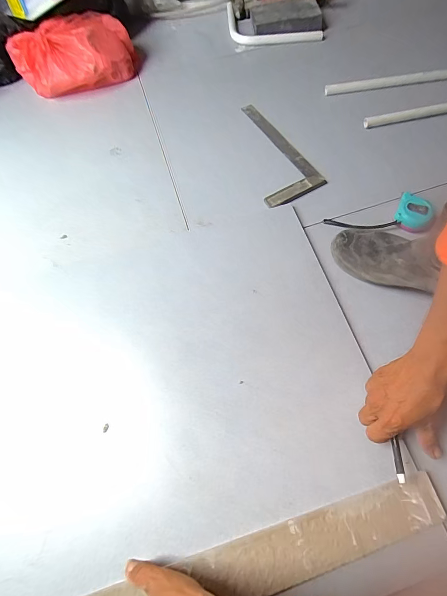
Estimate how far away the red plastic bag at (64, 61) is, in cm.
80.8
